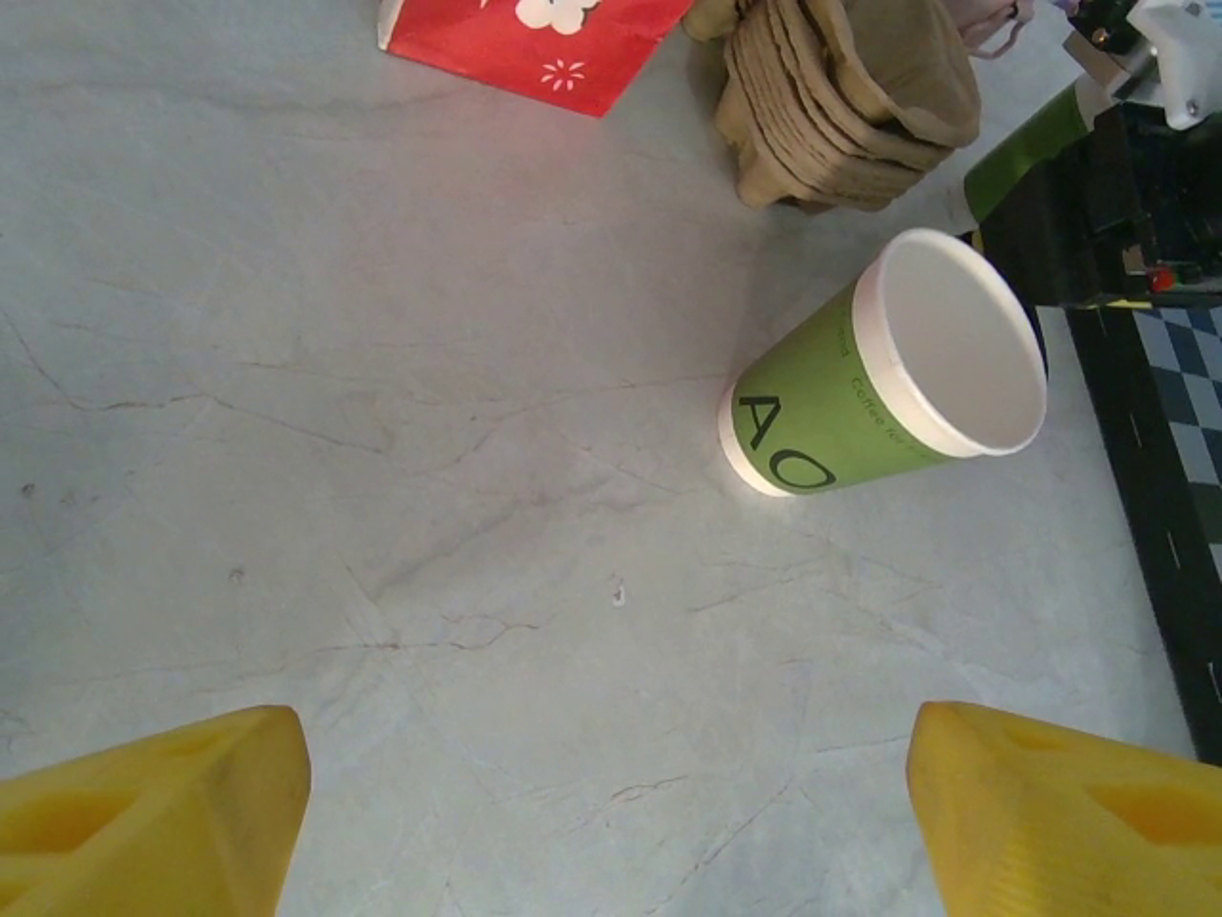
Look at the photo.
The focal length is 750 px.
1. Suppose the cup gets nudged to the left in the picture; would it end up more centred?
yes
2. If you stood in front of the camera looking at it, would the cup be on your right?
no
